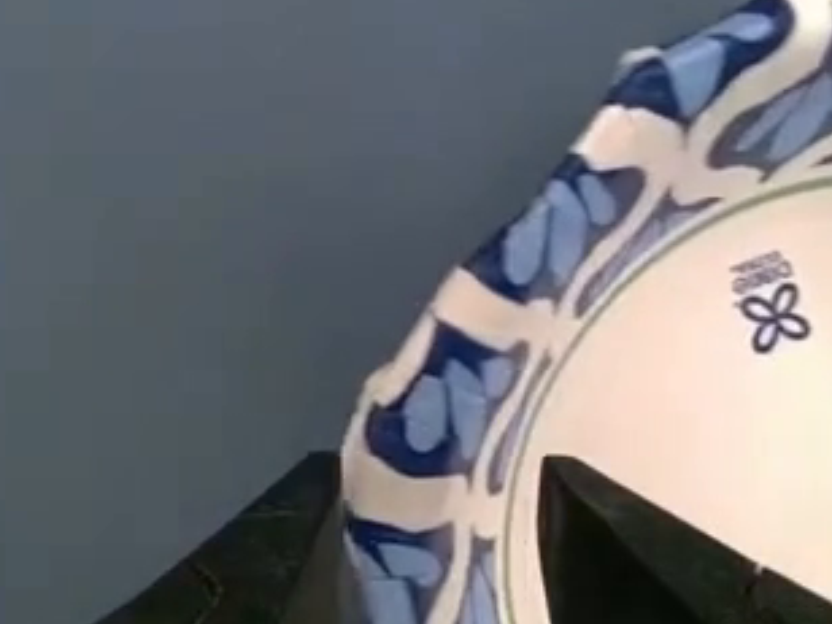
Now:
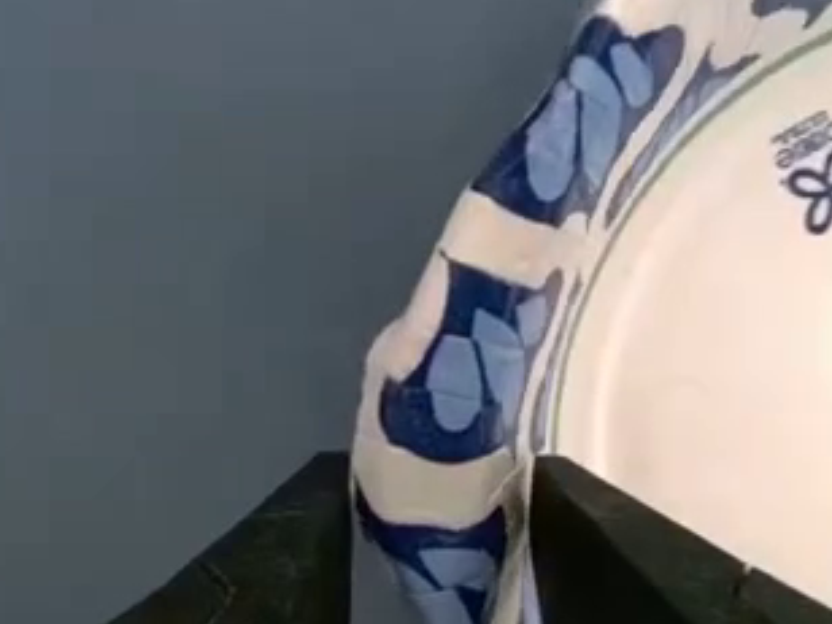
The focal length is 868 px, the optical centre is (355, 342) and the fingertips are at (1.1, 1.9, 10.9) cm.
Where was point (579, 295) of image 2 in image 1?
[549, 369]
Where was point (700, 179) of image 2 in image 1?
[665, 291]
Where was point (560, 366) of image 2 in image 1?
[526, 424]
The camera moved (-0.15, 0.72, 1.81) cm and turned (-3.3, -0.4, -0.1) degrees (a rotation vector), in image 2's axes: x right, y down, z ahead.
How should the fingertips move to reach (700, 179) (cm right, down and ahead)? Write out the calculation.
Same point in image 1: (665, 291)
Lens distortion: small
Corrected for the turn = (665, 291) rotated by (3.3, 0.4, 0.1) degrees = (674, 241)
Shift in y = 241 - 179 = 62 px
Pixels from centre = 241 - 342 = -101 px
Depth = (focal length × move down - pixels from centre × move ahead) / shift = (868 × 0.72 - (-101) × 1.81) / 62 = (624.96 - (-182.81)) / 62 = 807.77 / 62 = 13.0 cm
Right of the camera = (x - centre x) × depth / focal length = (700 - 355) × 13.0 / 868 = 5.2 cm
Down from the camera = (y - centre y) × depth / focal length = (179 - 342) × 13.0 / 868 = -2.4 cm
Offset = (right, down, depth) - fingertips = (5.2, -2.4, 13.0) - (1.1, 1.9, 10.9) = (4.1, -4.3, 2.1) cm
Is that point where the fingertips would close? no
